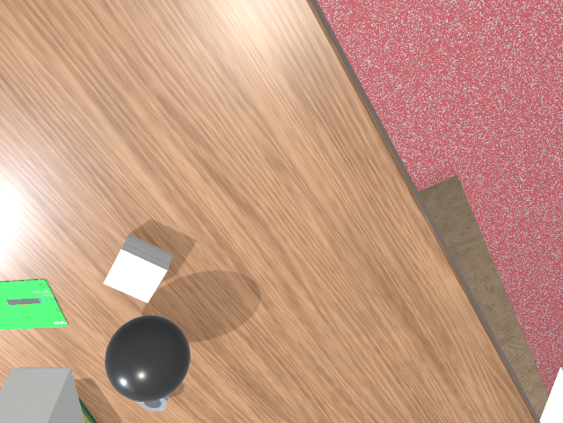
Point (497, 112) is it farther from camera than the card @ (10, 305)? Yep.
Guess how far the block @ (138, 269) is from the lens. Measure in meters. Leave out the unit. 0.393
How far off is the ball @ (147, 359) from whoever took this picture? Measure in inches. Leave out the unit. 15.5
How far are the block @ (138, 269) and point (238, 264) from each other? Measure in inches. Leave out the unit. 2.9
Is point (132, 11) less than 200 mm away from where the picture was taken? Nope.
